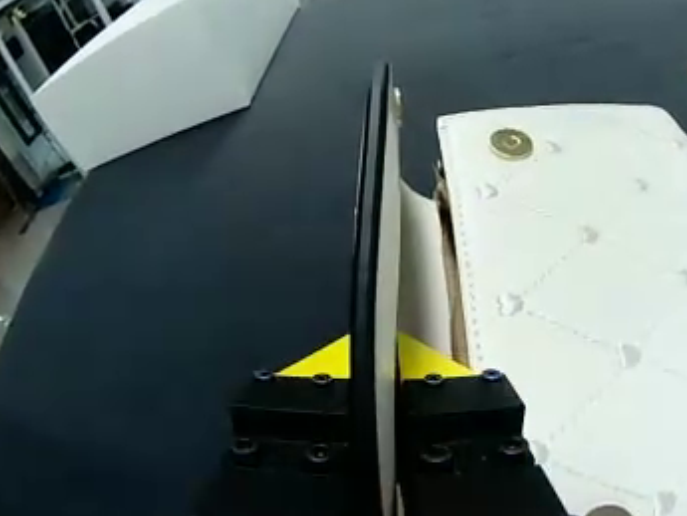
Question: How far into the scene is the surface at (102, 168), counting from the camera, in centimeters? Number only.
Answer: 53.0

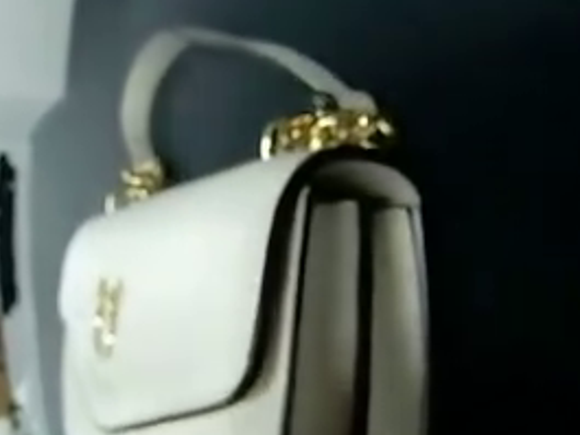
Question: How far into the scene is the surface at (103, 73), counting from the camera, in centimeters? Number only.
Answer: 36.6

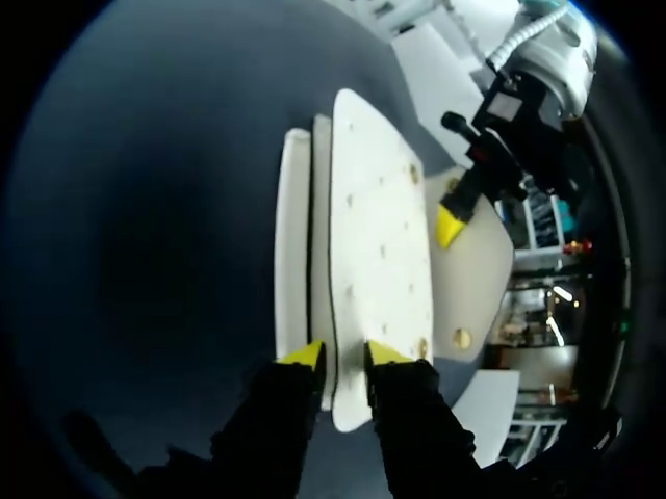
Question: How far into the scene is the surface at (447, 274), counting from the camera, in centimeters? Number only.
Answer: 19.3

